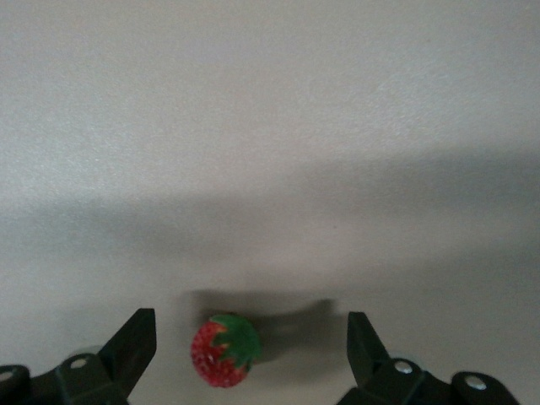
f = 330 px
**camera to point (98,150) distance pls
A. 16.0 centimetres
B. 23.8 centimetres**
A

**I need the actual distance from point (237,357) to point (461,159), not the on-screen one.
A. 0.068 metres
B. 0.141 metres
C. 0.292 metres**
B

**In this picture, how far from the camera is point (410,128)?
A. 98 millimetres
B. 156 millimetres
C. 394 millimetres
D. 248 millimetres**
B

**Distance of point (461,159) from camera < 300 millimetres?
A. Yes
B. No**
A

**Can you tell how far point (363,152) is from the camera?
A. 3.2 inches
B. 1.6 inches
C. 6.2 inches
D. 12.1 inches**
C

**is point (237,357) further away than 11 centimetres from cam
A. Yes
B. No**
A

